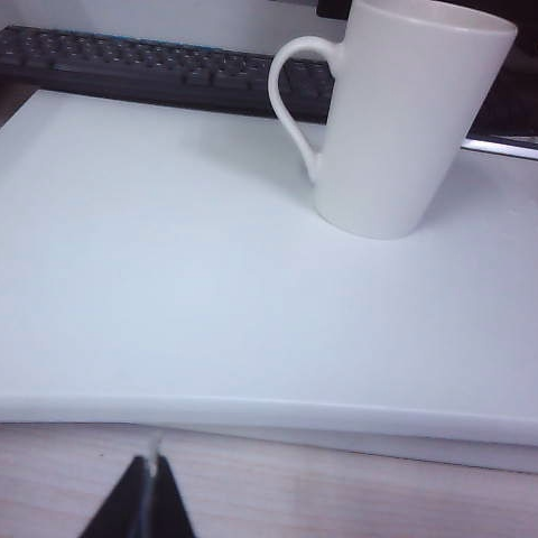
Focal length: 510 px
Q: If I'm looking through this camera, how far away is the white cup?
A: 268 mm
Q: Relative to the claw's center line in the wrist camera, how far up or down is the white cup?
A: 19 mm up
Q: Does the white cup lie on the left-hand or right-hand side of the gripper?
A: right
